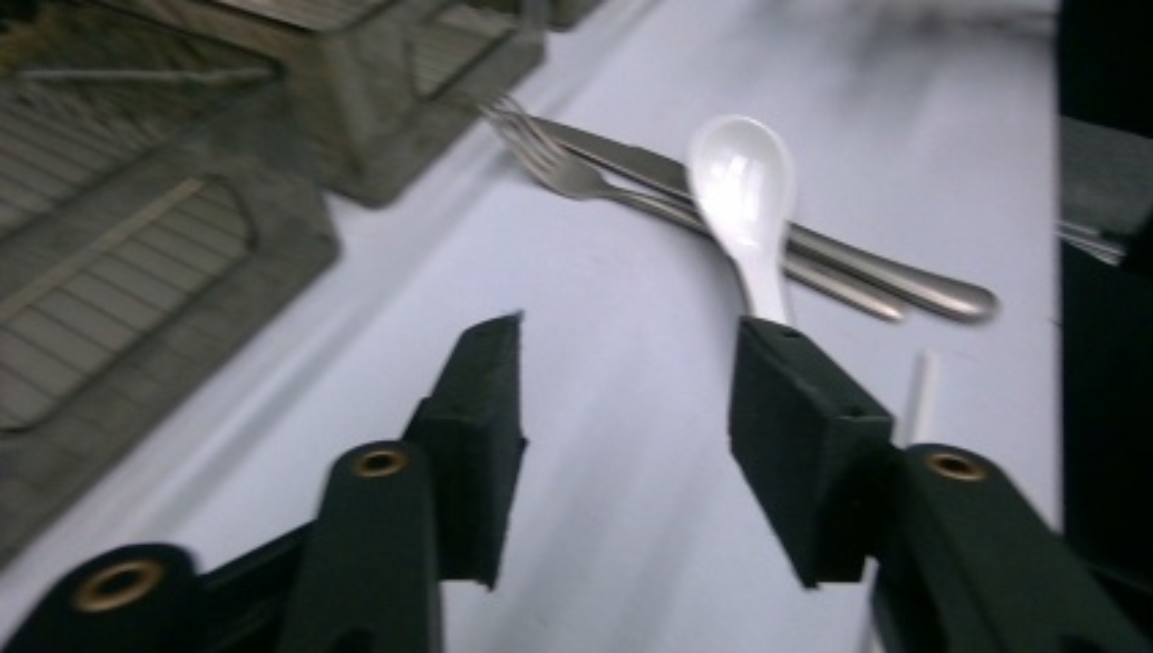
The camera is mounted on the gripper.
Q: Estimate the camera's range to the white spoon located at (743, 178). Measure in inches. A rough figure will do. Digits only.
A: 9
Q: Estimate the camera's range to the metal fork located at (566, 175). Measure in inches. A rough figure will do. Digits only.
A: 11
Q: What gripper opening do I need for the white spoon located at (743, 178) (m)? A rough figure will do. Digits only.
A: 0.03
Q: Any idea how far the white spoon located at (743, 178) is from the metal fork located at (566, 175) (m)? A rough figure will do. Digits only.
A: 0.08
